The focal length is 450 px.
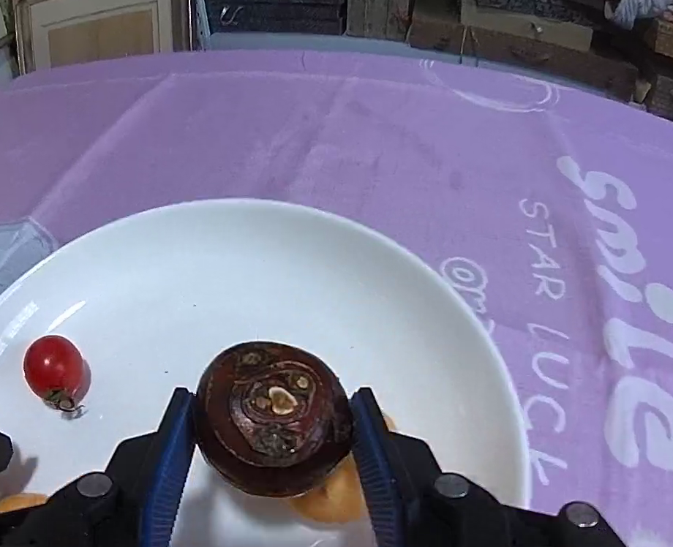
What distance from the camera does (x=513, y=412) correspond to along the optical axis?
0.507 ft

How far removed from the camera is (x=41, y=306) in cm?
19.5

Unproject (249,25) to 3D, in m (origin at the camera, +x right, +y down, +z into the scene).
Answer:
(-0.218, -0.693, 1.097)

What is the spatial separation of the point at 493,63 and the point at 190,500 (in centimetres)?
114.3

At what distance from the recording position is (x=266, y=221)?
0.737 feet

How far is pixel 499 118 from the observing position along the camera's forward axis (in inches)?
14.47

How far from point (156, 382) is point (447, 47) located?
1.097 meters

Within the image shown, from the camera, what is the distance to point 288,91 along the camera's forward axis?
1.290 ft

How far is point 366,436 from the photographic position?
0.326 feet

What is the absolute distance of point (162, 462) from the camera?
0.079 metres

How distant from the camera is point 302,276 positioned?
221 mm

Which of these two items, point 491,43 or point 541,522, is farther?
point 491,43

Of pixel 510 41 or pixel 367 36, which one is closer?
pixel 510 41

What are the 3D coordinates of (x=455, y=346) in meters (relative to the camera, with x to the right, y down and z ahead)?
(0.050, 0.030, 0.181)

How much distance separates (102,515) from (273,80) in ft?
1.377

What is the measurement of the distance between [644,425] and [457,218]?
6.64 inches

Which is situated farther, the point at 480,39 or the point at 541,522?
the point at 480,39
